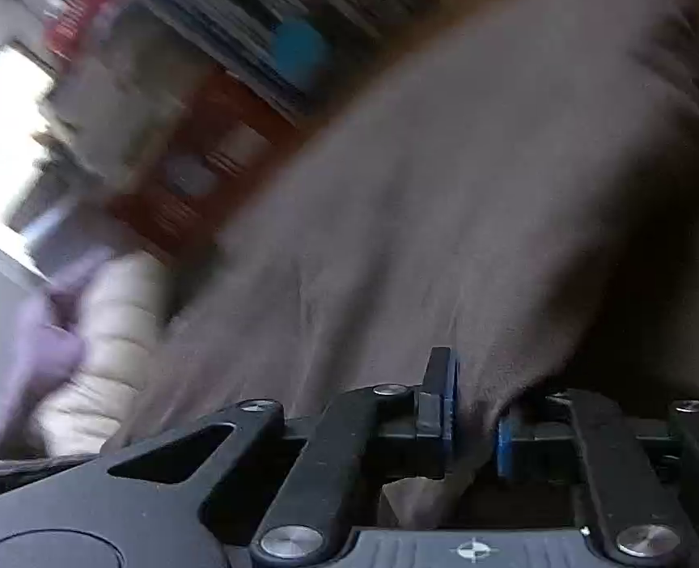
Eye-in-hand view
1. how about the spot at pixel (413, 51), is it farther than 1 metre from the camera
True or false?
False.
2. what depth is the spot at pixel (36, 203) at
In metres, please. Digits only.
0.915
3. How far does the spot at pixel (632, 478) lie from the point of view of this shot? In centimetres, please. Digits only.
6.5
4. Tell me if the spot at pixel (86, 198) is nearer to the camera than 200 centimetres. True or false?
True.
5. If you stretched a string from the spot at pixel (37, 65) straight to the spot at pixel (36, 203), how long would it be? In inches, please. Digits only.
12.2
